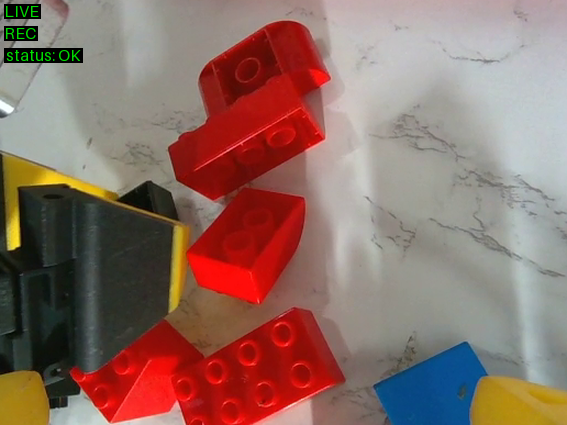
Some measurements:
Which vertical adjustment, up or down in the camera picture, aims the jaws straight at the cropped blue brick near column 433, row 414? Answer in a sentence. In my own camera frame, to point at the cropped blue brick near column 433, row 414 I have to go down.
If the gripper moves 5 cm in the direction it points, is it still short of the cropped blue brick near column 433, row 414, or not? Nope
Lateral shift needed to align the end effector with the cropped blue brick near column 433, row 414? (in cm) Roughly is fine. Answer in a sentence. The side offset from the fingertips to the cropped blue brick near column 433, row 414 works out to 5 cm right.
